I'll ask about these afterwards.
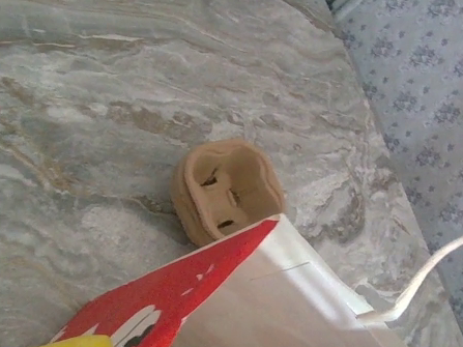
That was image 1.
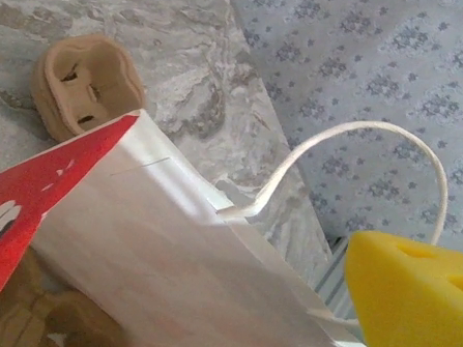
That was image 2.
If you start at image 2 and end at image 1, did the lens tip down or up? up
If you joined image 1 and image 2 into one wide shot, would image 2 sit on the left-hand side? no
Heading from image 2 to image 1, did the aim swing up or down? up
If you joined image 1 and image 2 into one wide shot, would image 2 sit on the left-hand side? no
